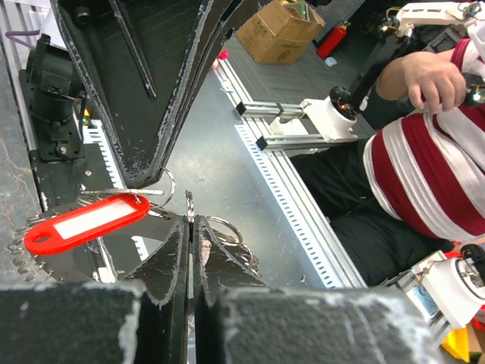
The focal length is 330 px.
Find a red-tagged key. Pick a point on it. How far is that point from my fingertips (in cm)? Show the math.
Where the fingertips would meet: at (191, 224), depth ≈ 14.9 cm
Red-tagged key: at (77, 227), depth ≈ 12.4 cm
Ahead = object depth - fingertip depth = 12.4 - 14.9 = -2.5 cm
Right of the fingertips ≈ -4.3 cm
Down from the fingertips ≈ -0.2 cm
Straight-line distance = √(ahead² + right² + down²) = √((-2.5)² + (-4.3)² + (-0.2)²) = 5.0 cm
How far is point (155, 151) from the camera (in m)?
0.13
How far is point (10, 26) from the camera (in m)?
0.63
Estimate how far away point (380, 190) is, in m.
0.87
